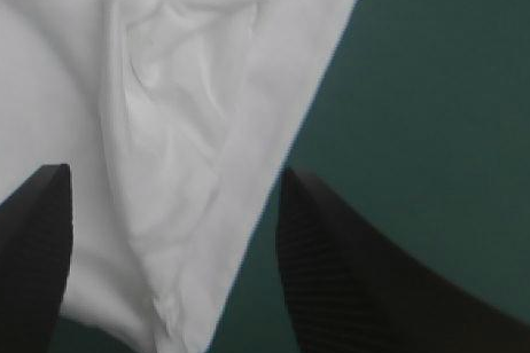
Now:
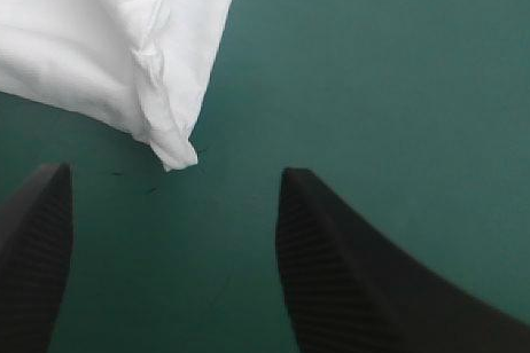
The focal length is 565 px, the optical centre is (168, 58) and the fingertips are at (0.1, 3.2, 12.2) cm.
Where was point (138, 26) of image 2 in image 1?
[160, 281]
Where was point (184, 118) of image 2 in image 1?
[197, 344]
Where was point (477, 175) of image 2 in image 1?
out of view
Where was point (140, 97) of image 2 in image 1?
[156, 340]
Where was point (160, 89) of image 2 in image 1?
[174, 338]
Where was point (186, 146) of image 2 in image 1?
out of view
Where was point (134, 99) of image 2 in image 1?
[151, 336]
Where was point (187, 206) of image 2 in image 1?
out of view
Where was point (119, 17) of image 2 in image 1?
[144, 267]
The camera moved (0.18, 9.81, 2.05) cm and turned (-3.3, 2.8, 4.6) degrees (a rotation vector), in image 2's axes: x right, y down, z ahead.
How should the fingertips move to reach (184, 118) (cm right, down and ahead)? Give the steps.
In image 1: (197, 344)
Lens distortion: small
Corrected for the turn = (197, 344) rotated by (3.3, -2.8, -4.6) degrees = (190, 302)
Disparity in y = 302 - 118 = 184 px
Pixels from centre = 302 - 58 = 244 px
Depth = (focal length * move down - pixels from centre * move ahead) / disparity = (565 * 9.81 - 244 * 2.05) / 184 = (5542.65 - 500.2) / 184 = 5042.45 / 184 = 27.4 cm
Right of the camera = (x - centre x) * depth / focal length = (184 - 168) * 27.4 / 565 = 0.8 cm
Down from the camera = (y - centre y) * depth / focal length = (118 - 58) * 27.4 / 565 = 2.9 cm
From the fingertips = (right, down, depth) - fingertips = (0.8, 2.9, 27.4) - (0.1, 3.2, 12.2) = (0.7, -0.3, 15.2) cm
Would the fingertips close on that exact spot? no
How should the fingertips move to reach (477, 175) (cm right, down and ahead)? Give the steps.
In image 1: out of view, so can't triangulate
Estimated depth: about 29.0 cm
Right of the camera: about 15.7 cm
Down from the camera: about 6.0 cm
From the fingertips = (right, down, depth) - fingertips = (15.7, 6.0, 29.0) - (0.1, 3.2, 12.2) = (15.6, 2.8, 16.8) cm
Would the fingertips close on that exact spot? no
